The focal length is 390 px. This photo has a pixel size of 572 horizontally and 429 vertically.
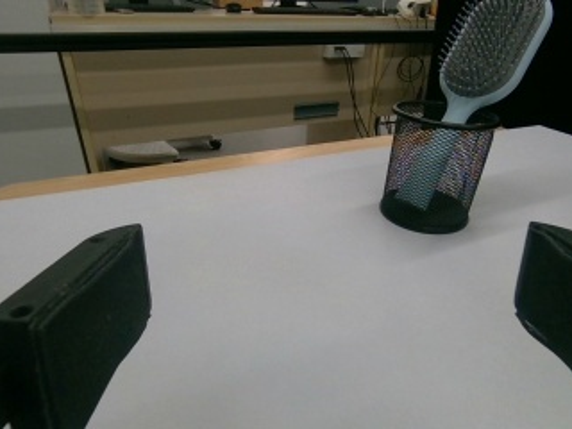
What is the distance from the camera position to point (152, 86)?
1349 millimetres

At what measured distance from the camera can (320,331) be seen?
0.787 ft

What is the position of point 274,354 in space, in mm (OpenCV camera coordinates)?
(-7, 81, 223)

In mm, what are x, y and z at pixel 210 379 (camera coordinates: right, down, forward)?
(-41, 89, 208)

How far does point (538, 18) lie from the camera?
0.910 feet

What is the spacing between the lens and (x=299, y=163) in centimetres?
48.3

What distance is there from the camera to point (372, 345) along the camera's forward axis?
230 millimetres

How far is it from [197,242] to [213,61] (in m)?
1.22

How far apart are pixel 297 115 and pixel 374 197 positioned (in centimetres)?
128.5

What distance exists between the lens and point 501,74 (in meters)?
0.31

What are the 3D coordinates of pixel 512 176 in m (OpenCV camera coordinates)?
(0.272, -0.046, 0.461)

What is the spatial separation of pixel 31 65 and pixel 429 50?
59.46 inches

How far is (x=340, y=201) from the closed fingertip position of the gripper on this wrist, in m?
0.28

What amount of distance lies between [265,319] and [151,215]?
17.3 centimetres

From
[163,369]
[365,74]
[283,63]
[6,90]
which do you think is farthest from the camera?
[365,74]

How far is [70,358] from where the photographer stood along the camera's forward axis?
0.06 metres

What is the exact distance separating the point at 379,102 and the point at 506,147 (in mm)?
1246

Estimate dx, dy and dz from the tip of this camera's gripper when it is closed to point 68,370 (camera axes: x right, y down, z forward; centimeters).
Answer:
(-4.5, 1.7, -5.2)

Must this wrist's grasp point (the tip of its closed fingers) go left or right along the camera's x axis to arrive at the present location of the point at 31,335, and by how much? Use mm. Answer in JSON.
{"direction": "left", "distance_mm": 47}

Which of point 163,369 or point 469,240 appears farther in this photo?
point 469,240

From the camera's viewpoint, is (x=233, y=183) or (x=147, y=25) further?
(x=147, y=25)

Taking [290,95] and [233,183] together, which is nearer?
[233,183]

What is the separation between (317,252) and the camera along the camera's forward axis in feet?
1.03

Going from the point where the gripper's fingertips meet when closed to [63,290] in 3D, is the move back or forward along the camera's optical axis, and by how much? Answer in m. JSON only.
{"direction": "back", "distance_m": 0.051}

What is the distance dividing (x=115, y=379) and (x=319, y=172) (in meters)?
0.32

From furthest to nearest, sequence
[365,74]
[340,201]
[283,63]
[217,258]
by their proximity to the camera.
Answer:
[365,74] > [283,63] > [340,201] > [217,258]

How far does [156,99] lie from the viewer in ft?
4.51
